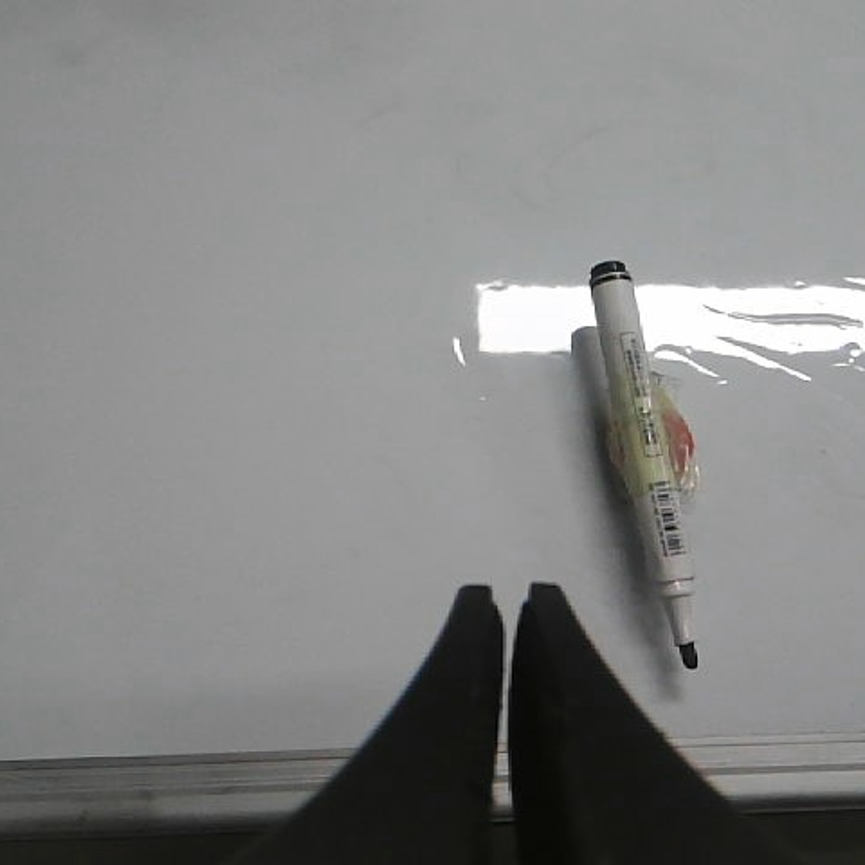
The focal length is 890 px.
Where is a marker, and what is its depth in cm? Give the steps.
Position in the image: (646, 458)
Edge pixels: (601, 264), (694, 666)
Span in the image = √((694 − 601)² + (666 − 264)²) = 413 px
Physical span ≈ 13.7 cm
Depth = focal length × physical span / span in the image = 890 × 13.7 / 413 = 29.5 cm
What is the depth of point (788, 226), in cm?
35.9
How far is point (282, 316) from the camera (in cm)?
32.5
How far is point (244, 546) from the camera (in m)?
0.291
